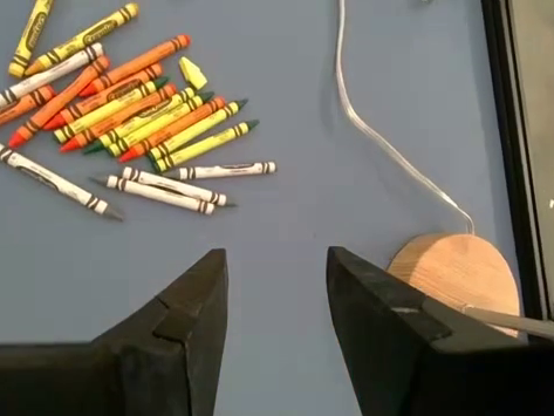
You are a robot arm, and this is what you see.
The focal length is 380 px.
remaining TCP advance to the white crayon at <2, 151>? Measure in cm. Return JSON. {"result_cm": 14.2}
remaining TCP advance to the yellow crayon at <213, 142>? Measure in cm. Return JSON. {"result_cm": 19.3}
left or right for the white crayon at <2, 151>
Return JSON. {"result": "left"}
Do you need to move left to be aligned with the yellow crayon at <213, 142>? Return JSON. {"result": true}
